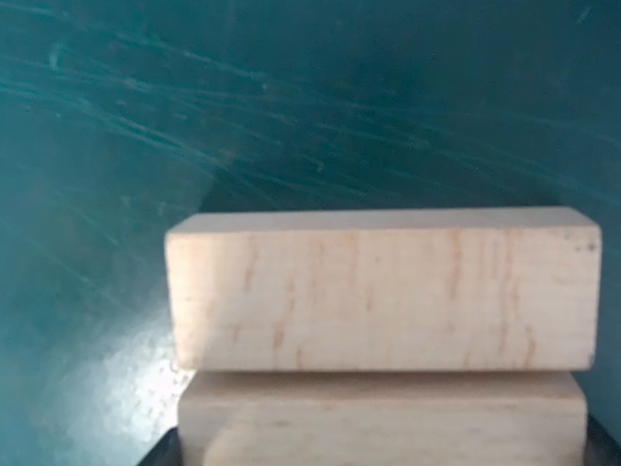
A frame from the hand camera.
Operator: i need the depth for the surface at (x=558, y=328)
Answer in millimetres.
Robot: about 78 millimetres
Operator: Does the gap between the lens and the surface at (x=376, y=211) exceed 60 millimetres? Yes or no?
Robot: yes
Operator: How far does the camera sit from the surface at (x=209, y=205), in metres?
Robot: about 0.097 metres
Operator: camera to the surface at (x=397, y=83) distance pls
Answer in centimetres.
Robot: about 8.5 centimetres
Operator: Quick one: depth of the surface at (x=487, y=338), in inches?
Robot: about 3.1 inches
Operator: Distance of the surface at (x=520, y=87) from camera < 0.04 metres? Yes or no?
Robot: no
